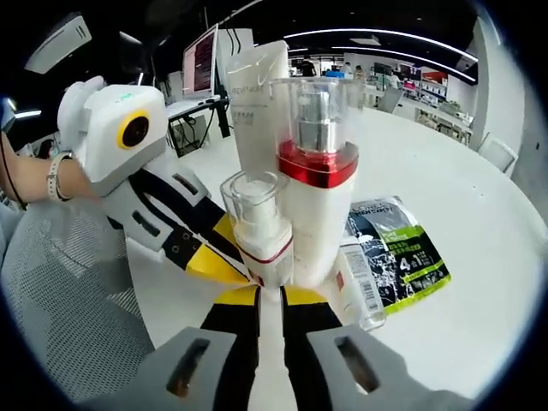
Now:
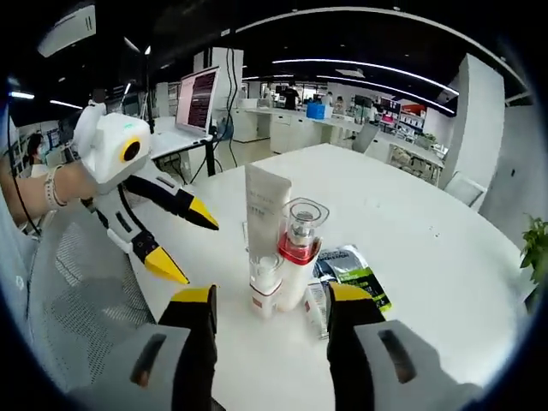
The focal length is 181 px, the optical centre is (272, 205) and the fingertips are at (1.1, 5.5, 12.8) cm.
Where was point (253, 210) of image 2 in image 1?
[239, 117]
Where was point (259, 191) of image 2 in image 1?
[243, 83]
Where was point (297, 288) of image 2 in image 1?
[324, 239]
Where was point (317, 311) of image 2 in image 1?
[355, 288]
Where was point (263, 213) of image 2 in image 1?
[252, 115]
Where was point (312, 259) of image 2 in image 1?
[344, 181]
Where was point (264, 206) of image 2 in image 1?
[252, 103]
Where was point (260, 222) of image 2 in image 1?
[249, 129]
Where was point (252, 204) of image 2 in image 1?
[238, 108]
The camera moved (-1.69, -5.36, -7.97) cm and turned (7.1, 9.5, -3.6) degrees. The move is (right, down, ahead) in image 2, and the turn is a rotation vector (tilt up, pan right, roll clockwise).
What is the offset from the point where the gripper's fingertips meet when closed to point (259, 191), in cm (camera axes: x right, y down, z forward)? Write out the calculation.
Same point in image 1: (243, 83)
Lens distortion: too large to triangulate
Depth: about 18.0 cm
Right of the camera = (x - centre x) * depth / focal length = (259 - 272) * 18.0 / 181 = -1.3 cm
Down from the camera = (y - centre y) * depth / focal length = (191 - 205) * 18.0 / 181 = -1.4 cm
From the fingertips = (right, down, depth) - fingertips = (-1.3, -1.4, 18.0) - (1.1, 5.5, 12.8) = (-2.4, -6.9, 5.2) cm
Is that point where the fingertips would close? no
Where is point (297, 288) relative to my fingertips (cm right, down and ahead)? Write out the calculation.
Same point in image 1: (324, 239)
Lens distortion: too large to triangulate
Depth: about 18.9 cm
Right of the camera: about 2.9 cm
Down from the camera: about 9.5 cm
From the fingertips = (right, down, depth) - fingertips = (2.9, 9.5, 18.9) - (1.1, 5.5, 12.8) = (1.8, 4.0, 6.1) cm
Is that point where the fingertips would close? no
